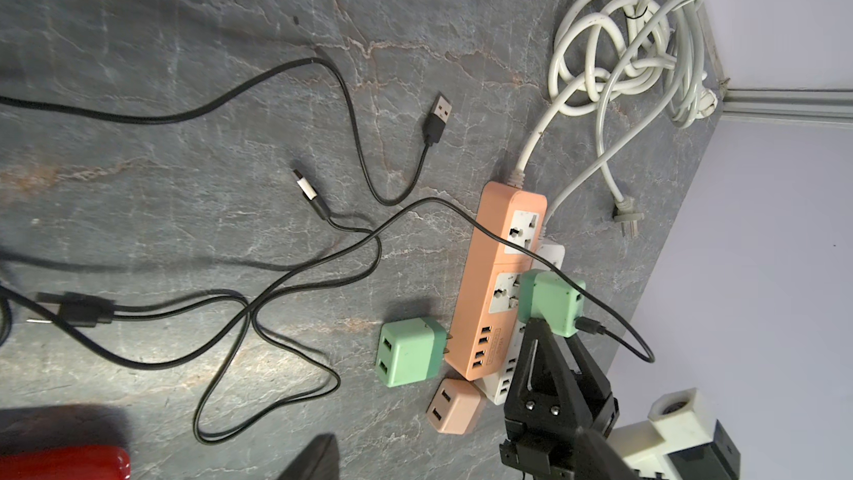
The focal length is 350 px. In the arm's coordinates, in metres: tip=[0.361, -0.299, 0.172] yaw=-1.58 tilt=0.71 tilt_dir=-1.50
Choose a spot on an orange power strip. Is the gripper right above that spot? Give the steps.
Orange power strip: at (512, 208)
Spot straight below the gripper: (280, 264)
Gap right in the image ≈ 0.159 m
Gap up in the image ≈ 0.008 m
Image right, in the arm's axes = (cos(yaw), sin(yaw)) = (cos(-1.58), sin(-1.58)) = (-0.009, -1.000)
Image up, in the arm's axes = (-sin(yaw), cos(yaw)) = (1.000, -0.009)
Move = gap right × image right + gap up × image up = 0.159 × (-0.009, -1.000) + 0.008 × (1.000, -0.009) = (0.007, -0.159) m
Target = tip + move = (0.361, -0.299) + (0.007, -0.159) = (0.368, -0.458) m
Length of the move = √(0.007² + (-0.159)²) = 0.159 m
Lined up (within 0.02 m)? 0.159 ≥ 0.02, so no
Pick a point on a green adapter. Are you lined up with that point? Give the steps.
Green adapter: at (412, 339)
Spot straight below the gripper: (280, 264)
Gap right in the image ≈ 0.071 m
Gap up in the image ≈ -0.068 m
Image right, in the arm's axes = (cos(yaw), sin(yaw)) = (cos(-1.58), sin(-1.58)) = (-0.009, -1.000)
Image up, in the arm's axes = (-sin(yaw), cos(yaw)) = (1.000, -0.009)
Move = gap right × image right + gap up × image up = 0.071 × (-0.009, -1.000) + (-0.068) × (1.000, -0.009) = (-0.069, -0.070) m
Target = tip + move = (0.361, -0.299) + (-0.069, -0.070) = (0.292, -0.369) m
Length of the move = √((-0.069)² + (-0.070)²) = 0.098 m
Lined up (within 0.02 m)? 0.098 ≥ 0.02, so no
